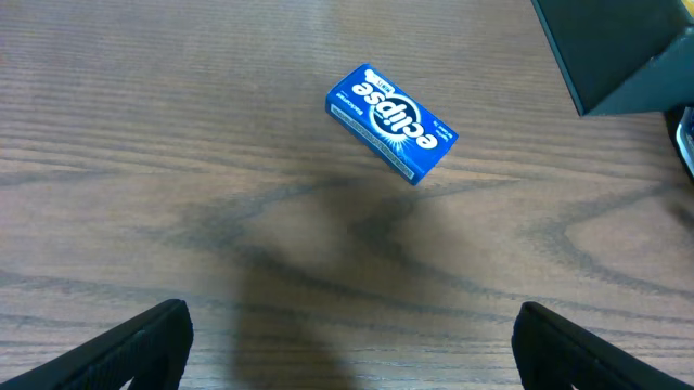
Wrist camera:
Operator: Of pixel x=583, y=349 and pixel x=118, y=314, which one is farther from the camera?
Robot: Pixel x=118, y=314.
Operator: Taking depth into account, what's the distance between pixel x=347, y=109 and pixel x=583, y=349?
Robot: 6.8 inches.
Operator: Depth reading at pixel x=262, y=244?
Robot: 7.9 inches.
